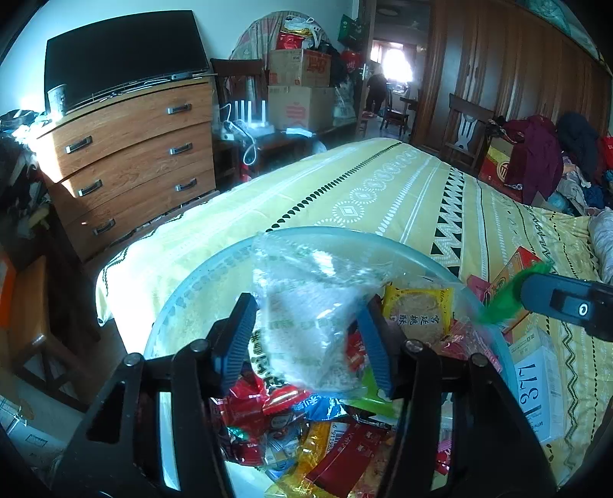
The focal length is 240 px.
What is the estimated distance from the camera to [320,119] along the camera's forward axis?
146.0 cm

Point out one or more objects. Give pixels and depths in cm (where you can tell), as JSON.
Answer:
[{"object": "wooden dresser", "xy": [127, 161], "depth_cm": 65.6}, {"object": "green packet", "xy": [513, 295]}, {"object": "large glass bowl", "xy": [184, 299]}]

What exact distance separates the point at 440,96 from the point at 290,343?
7.038ft

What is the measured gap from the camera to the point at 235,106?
1190 millimetres

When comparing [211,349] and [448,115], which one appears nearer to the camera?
[211,349]

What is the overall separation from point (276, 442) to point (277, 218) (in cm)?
39.4

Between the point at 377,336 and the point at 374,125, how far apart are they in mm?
4241

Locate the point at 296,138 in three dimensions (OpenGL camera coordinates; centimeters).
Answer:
(-4.0, 64.9, -134.6)

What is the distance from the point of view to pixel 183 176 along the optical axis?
91.9 centimetres

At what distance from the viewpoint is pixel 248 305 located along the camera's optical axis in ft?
0.336

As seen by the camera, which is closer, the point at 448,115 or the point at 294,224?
the point at 294,224

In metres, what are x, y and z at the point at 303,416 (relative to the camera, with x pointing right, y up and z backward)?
(0.001, -0.128, -0.140)

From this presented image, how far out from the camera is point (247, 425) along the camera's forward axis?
0.394 feet

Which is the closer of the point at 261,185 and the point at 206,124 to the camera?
the point at 261,185

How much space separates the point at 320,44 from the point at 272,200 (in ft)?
5.243

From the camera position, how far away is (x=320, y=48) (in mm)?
1307

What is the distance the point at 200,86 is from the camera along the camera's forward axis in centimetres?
74.3

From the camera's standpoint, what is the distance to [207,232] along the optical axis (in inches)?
15.99
